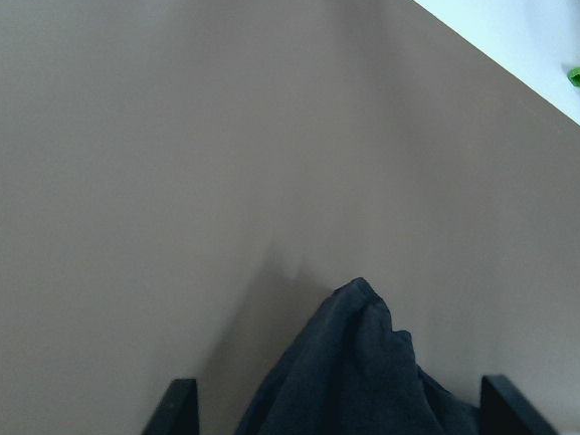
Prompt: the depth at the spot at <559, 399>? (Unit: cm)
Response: 40 cm.

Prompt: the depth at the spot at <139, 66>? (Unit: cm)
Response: 29 cm.

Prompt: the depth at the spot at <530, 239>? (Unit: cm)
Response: 45 cm.

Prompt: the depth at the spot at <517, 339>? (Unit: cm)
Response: 39 cm.

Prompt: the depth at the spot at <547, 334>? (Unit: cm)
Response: 42 cm.

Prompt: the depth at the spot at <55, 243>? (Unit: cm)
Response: 23 cm.

